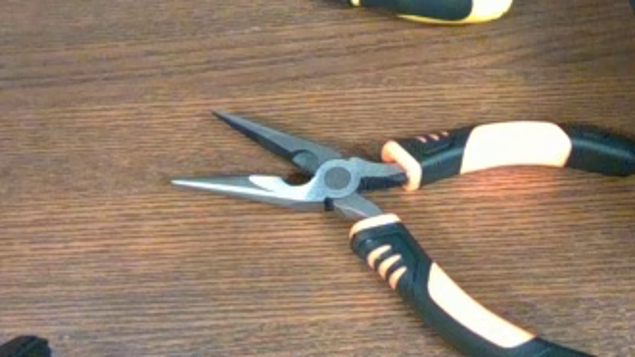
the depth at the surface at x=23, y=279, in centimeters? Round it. 22 centimeters
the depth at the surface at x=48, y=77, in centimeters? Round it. 27 centimeters
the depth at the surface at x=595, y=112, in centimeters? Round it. 24 centimeters
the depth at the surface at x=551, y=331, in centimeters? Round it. 20 centimeters
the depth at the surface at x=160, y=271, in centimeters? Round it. 22 centimeters
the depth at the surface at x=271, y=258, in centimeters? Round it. 22 centimeters
